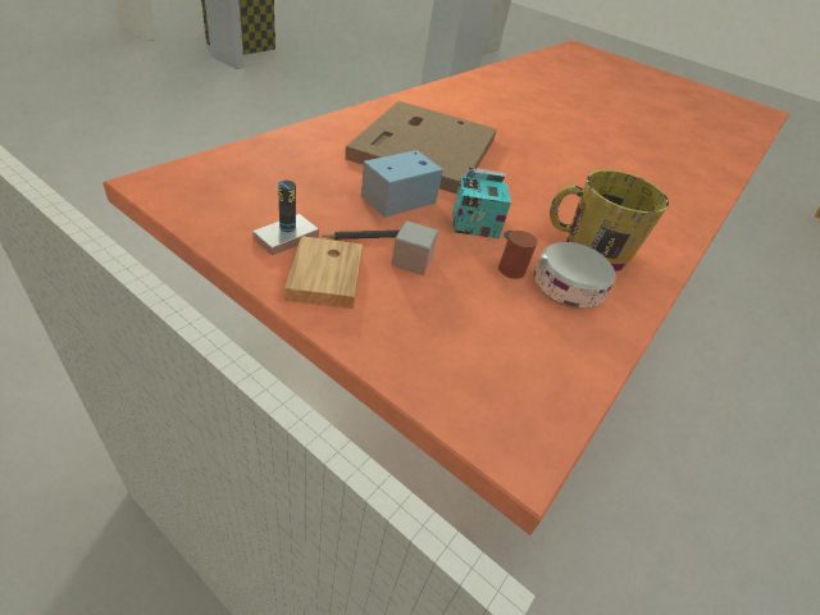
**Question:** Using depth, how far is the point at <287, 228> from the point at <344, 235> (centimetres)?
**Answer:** 6.4

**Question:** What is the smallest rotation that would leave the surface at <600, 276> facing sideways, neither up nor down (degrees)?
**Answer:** 90

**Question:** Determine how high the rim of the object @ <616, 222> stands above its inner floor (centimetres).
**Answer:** 8.4

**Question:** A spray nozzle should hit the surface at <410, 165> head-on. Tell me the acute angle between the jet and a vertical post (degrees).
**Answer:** 0

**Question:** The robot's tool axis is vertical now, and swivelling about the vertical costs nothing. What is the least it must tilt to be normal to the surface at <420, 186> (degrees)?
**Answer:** 90

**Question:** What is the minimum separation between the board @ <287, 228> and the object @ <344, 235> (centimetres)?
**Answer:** 0.5

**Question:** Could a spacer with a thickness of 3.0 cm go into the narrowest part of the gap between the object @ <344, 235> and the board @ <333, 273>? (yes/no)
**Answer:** No.

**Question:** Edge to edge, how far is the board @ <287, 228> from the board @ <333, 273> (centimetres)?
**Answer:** 0.6

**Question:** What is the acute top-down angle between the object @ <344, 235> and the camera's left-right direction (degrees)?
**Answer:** 15

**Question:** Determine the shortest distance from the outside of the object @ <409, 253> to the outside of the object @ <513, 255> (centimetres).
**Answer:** 7.9

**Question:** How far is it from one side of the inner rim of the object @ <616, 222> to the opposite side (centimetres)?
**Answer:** 9.1

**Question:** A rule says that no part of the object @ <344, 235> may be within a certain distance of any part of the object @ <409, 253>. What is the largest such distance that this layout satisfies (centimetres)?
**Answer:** 1.7

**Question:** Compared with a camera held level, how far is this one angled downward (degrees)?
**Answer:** 43

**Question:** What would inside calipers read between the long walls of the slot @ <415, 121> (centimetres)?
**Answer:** 1.9

